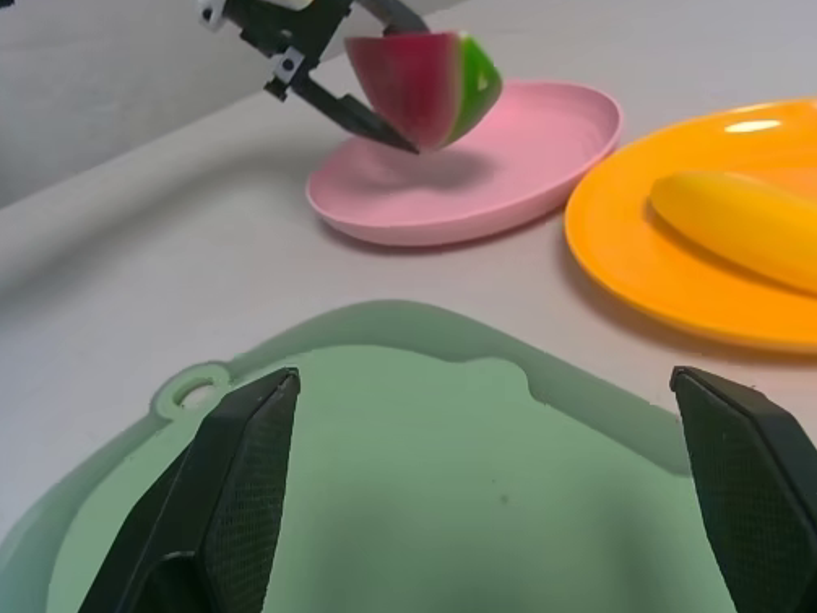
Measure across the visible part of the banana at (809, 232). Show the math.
Real size ≈ 3.4 cm
Opposite edges: (797, 289), (816, 201)
Size in the image = √((816 - 797)² + (289 - 201)²) = 90 px
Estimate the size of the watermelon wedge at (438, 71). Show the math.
Real size ≈ 6.7 cm
Opposite edges: (373, 105), (482, 50)
Size in the image = √((482 - 373)² + (105 - 50)²) = 122 px
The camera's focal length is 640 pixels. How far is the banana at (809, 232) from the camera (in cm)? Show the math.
Distance from the camera = focal length · real size / size in the image = 640 · 3.4 / 90 = 24.2 cm
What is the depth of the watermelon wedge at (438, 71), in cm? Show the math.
Distance from the camera = focal length · real size / size in the image = 640 · 6.7 / 122 = 35.1 cm
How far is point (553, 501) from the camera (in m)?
0.209
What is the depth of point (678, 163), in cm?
34.0
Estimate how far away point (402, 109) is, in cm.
34.1
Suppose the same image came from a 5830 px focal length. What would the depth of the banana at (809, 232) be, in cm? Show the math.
Distance from the camera = focal length · real size / size in the image = 5830 · 3.4 / 90 = 220.2 cm
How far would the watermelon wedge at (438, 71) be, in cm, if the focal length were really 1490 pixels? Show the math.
Distance from the camera = focal length · real size / size in the image = 1490 · 6.7 / 122 = 81.8 cm
